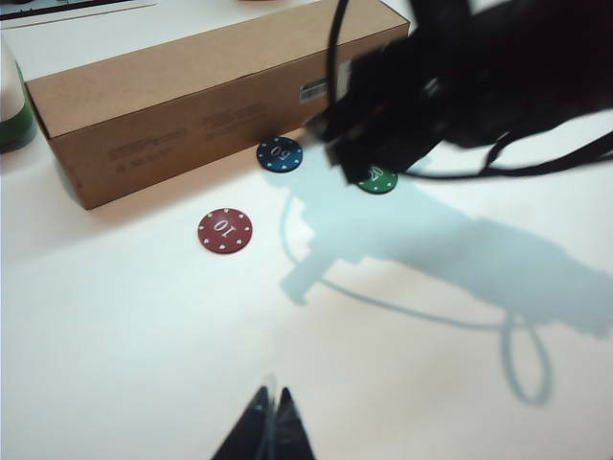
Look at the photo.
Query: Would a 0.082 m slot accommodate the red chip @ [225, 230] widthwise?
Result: Yes.
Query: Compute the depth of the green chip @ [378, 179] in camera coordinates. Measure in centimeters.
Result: Roughly 35.0 cm from the viewpoint.
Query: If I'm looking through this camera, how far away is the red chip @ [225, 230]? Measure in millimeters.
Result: Somewhere near 310 mm.
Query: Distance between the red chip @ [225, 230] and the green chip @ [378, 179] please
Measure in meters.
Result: They're about 0.129 m apart.
